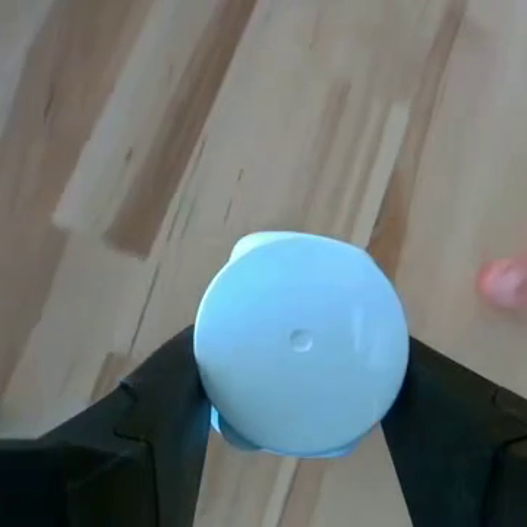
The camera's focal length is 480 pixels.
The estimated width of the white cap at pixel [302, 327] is 0.038 m.
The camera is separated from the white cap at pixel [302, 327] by 0.083 m.
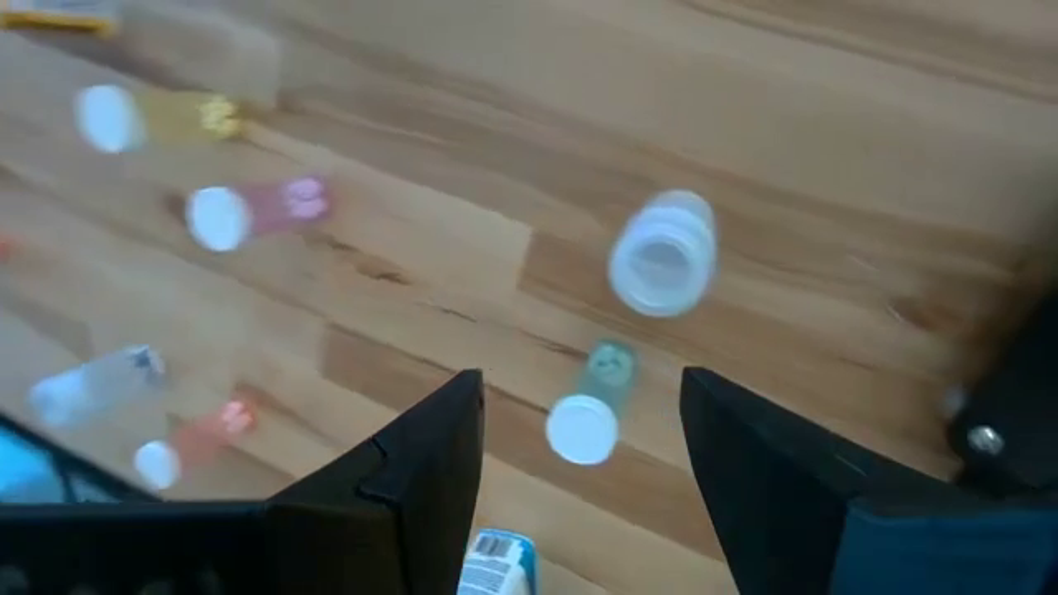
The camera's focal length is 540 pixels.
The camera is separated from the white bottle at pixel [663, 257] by 0.171 m.
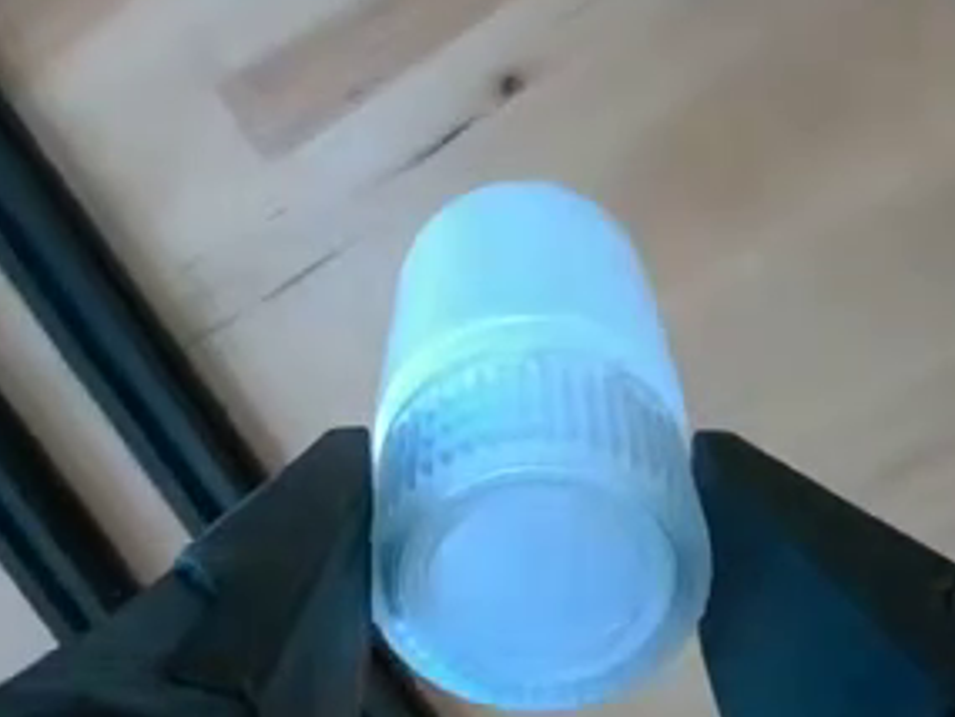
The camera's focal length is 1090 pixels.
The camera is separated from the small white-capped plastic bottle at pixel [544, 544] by 0.091 m.
